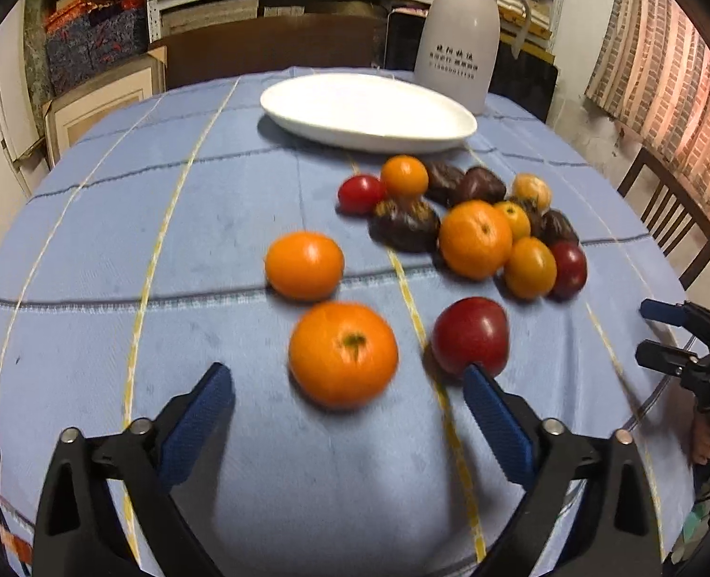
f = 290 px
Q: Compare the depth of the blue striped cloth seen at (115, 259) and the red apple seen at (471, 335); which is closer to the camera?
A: The red apple is in front.
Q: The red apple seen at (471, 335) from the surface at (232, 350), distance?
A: It comes to 113mm.
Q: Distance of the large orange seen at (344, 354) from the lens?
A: 102mm, roughly.
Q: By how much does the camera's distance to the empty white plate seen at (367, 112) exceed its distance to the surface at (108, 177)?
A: About 109mm.
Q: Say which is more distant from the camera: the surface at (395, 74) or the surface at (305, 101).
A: The surface at (395, 74) is the farther one.
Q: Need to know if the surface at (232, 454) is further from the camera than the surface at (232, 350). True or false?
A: False
